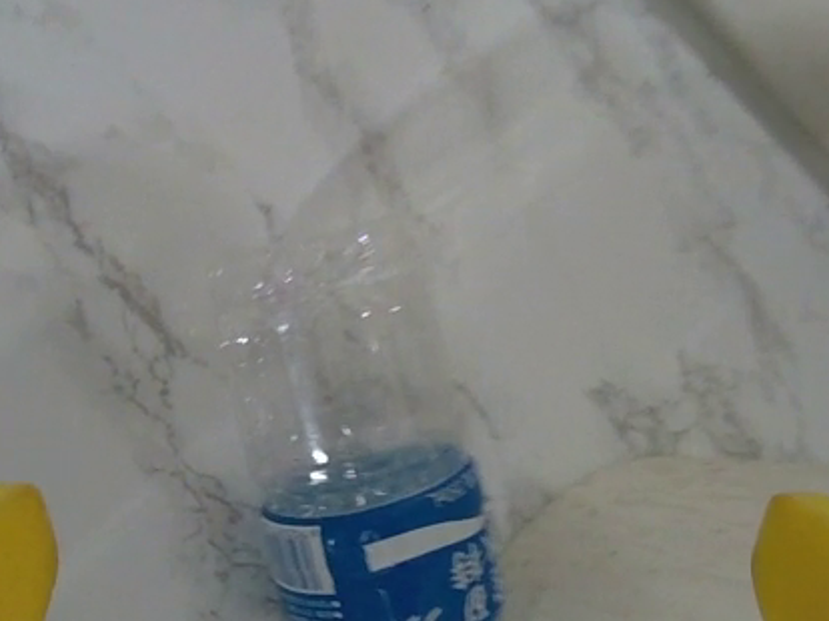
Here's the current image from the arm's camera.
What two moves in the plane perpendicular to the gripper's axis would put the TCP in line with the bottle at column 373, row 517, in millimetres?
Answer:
left 8 and down 77
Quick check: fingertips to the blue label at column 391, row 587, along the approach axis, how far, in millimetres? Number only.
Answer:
67
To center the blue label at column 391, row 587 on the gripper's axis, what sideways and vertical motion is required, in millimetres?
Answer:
left 3 and down 92
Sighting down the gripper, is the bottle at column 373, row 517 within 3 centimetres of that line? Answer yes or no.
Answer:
No
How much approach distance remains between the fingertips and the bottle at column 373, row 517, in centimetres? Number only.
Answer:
7.6
